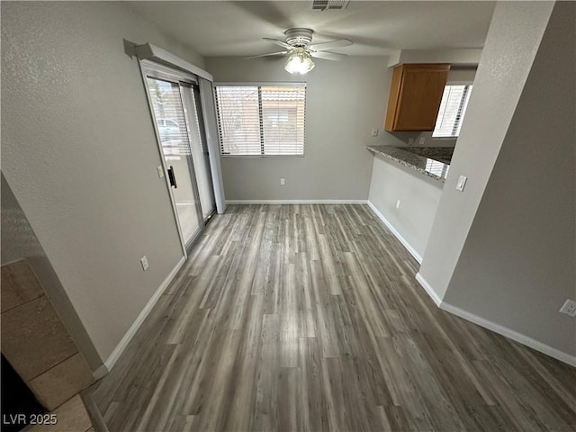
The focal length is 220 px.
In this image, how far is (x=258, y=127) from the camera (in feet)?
12.4

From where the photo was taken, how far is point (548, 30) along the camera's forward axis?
1091 mm

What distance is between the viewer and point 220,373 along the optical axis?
4.81 feet

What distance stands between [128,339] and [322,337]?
4.79ft

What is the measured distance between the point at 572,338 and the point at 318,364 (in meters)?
1.71

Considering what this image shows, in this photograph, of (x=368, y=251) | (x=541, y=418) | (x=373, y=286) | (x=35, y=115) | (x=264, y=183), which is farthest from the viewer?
(x=264, y=183)

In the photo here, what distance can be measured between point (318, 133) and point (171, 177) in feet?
8.17

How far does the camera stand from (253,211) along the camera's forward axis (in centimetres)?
399

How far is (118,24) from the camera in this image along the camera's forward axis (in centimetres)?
158

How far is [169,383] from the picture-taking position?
141 centimetres

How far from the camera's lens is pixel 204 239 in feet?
10.2

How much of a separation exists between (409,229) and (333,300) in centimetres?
154

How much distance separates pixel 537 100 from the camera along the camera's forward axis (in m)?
1.20

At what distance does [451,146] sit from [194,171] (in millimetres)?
4271

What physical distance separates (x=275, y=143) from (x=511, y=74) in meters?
3.03

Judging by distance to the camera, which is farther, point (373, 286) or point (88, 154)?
point (373, 286)

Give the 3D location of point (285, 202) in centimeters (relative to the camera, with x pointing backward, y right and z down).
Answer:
(-431, -4, -27)

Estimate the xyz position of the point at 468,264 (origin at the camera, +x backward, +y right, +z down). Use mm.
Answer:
(-1718, 1399, 373)

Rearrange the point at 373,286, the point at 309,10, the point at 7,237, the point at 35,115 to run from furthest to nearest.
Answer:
the point at 373,286, the point at 309,10, the point at 35,115, the point at 7,237

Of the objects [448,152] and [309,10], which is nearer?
[309,10]

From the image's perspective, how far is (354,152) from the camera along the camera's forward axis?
3.93 m

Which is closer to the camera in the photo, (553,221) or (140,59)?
(553,221)

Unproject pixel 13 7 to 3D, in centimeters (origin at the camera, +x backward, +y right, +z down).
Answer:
(-96, -119, -90)
